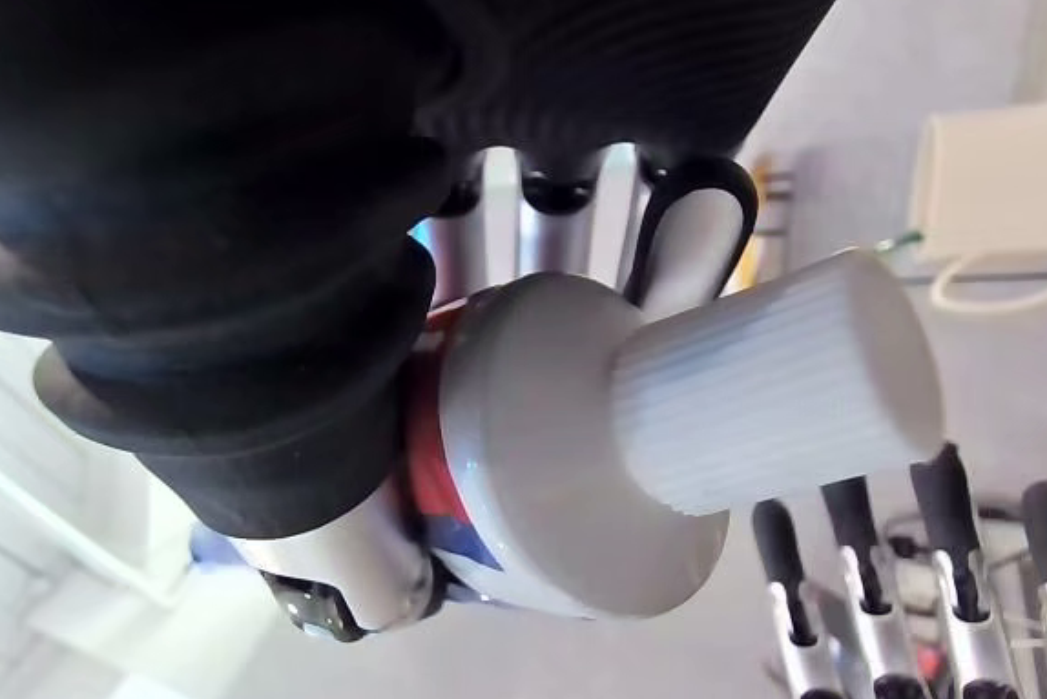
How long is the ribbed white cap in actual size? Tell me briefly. around 4 centimetres
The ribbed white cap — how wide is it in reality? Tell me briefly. Close to 3 centimetres.
